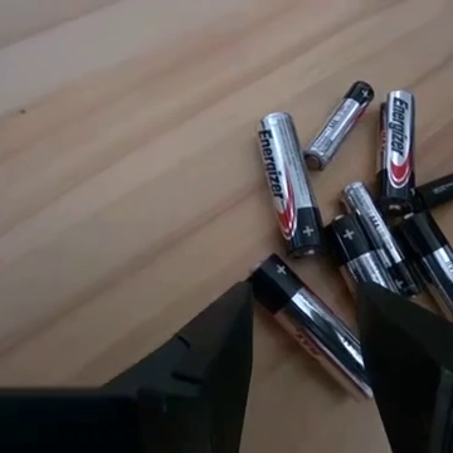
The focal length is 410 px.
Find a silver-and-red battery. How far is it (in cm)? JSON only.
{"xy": [398, 111], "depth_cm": 15.5}
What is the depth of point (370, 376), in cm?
9.4
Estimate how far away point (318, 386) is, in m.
0.123
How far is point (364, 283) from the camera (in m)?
0.103
